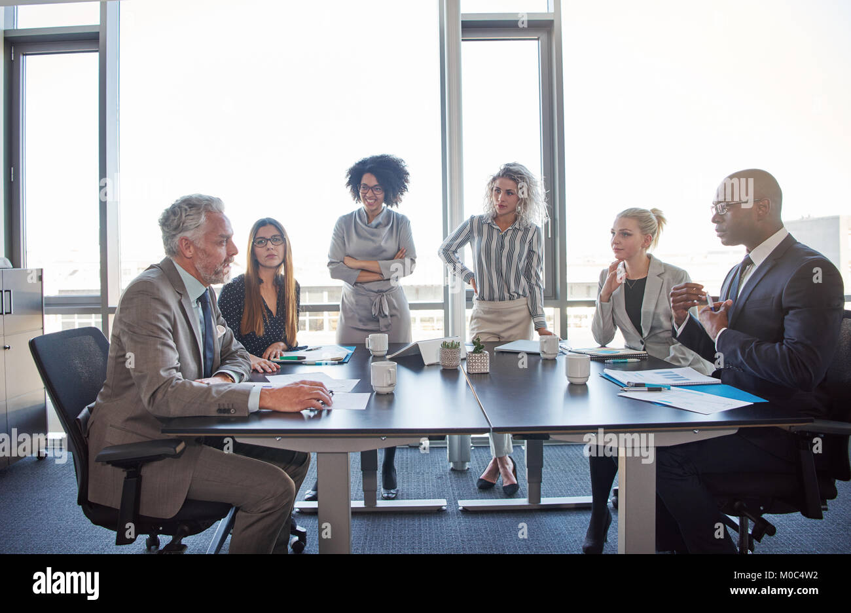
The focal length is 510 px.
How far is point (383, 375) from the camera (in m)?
1.69
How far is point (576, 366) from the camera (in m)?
1.77
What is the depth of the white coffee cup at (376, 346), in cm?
245.1
